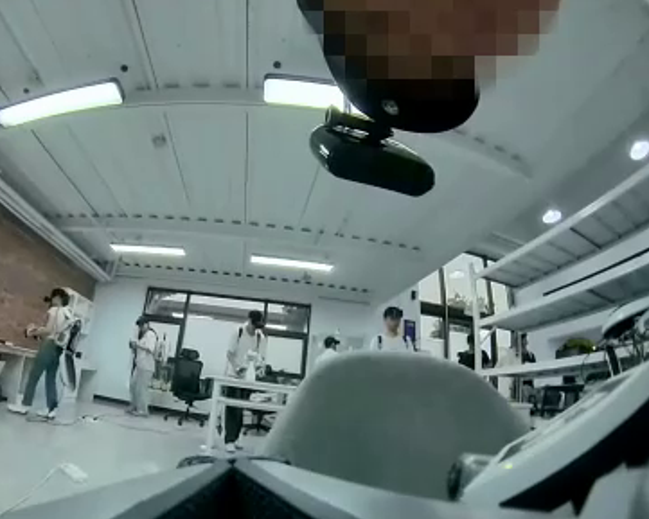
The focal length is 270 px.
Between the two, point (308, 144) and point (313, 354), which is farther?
point (313, 354)

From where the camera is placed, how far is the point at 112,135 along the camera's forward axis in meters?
2.11

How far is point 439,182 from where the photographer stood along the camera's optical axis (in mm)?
3018

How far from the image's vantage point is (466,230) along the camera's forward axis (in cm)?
355.4

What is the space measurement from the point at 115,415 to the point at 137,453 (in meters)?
1.82

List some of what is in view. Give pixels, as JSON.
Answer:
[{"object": "chair", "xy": [407, 403]}]

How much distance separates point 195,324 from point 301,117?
3.90m

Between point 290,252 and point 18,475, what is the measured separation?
13.890 feet

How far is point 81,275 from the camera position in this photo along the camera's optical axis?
3802mm

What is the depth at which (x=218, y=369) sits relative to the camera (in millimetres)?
4423

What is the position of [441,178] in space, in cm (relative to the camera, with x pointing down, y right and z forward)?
(-84.7, 121.6, 297.3)

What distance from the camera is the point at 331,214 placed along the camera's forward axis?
358.1 centimetres

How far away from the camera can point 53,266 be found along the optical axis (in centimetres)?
300.6

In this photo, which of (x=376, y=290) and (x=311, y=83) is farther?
(x=376, y=290)

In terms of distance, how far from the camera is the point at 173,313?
174.23 inches

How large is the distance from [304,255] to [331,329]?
1605 mm

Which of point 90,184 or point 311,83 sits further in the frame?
point 90,184

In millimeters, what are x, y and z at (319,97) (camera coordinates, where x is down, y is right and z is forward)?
(-1057, 18, 1788)
